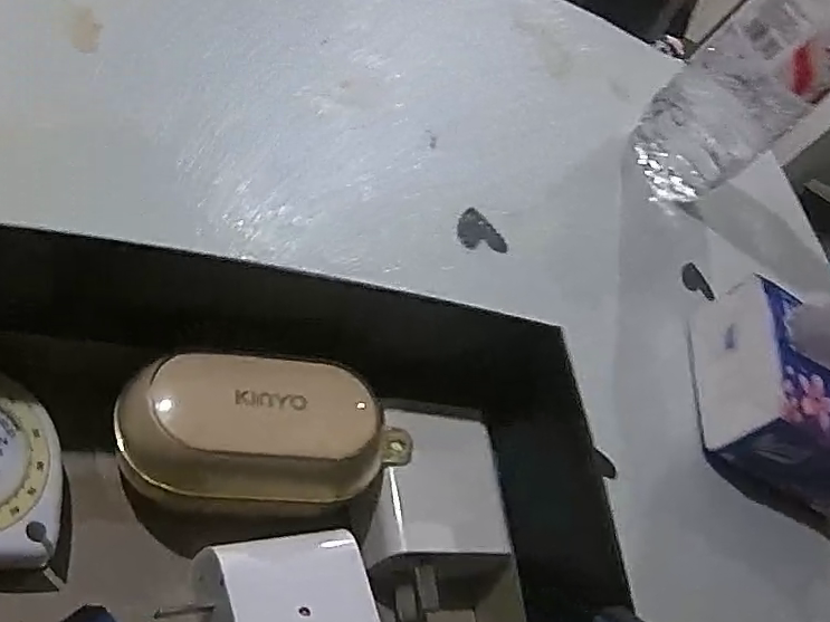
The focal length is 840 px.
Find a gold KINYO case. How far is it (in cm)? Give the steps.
Location: (242, 438)
Endpoints: (251, 521), (267, 357)
Size in pixels = √((267 − 251)² + (521 − 357)²) = 165 px
Physical size ≈ 4.4 cm
Distance from the camera = focal length × physical size ÷ size in pixels = 840 × 4.4 ÷ 165 = 22.4 cm
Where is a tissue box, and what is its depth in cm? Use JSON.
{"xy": [790, 417], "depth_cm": 33.0}
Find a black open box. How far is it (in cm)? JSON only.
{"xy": [198, 271], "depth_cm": 20.0}
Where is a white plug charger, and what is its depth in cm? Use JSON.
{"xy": [294, 616], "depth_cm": 20.8}
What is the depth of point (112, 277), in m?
0.196
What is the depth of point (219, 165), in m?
0.305
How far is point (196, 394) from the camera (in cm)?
20.8
